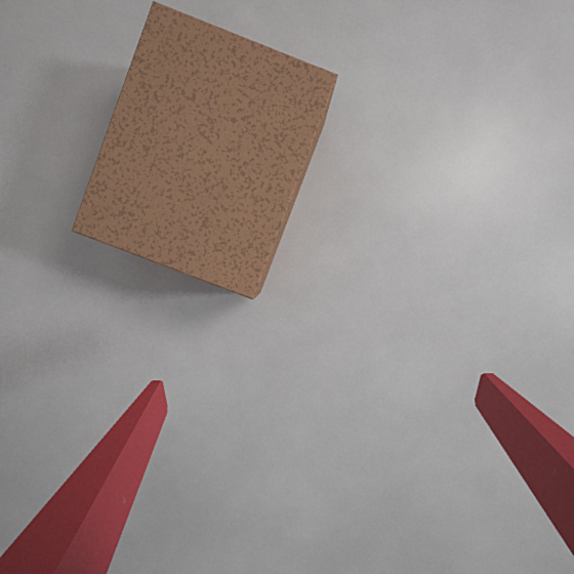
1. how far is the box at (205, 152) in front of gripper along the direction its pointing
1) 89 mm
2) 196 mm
1
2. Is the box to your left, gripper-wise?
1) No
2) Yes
2
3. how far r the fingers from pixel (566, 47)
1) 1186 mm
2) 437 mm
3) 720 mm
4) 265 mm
4
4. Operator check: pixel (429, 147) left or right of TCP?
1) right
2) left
1
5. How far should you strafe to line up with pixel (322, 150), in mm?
right by 14 mm
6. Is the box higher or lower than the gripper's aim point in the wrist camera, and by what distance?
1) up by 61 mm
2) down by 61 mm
1
